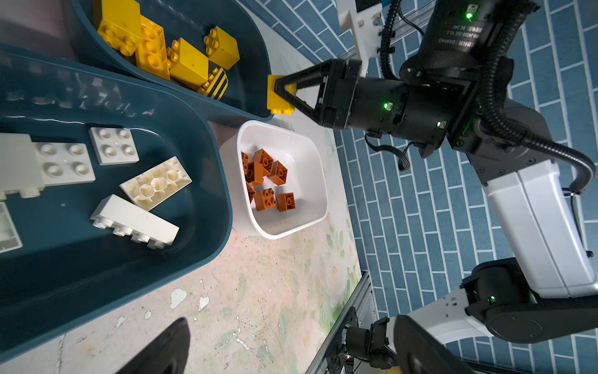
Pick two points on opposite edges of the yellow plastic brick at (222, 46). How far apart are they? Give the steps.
Actual size ~ 4.6 cm
Opposite edges: (212, 61), (230, 36)
Size in the image = sqrt((230 - 212)**2 + (61 - 36)**2) = 31 px
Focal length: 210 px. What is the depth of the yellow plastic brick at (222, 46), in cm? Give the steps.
Distance = focal length * actual size / size in the image = 210 * 4.6 / 31 = 31.2 cm
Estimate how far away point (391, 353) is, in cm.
45.0
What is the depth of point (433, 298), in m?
0.716
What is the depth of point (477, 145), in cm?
19.8
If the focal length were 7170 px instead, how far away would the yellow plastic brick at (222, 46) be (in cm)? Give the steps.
Distance = focal length * actual size / size in the image = 7170 * 4.6 / 31 = 1063.9 cm
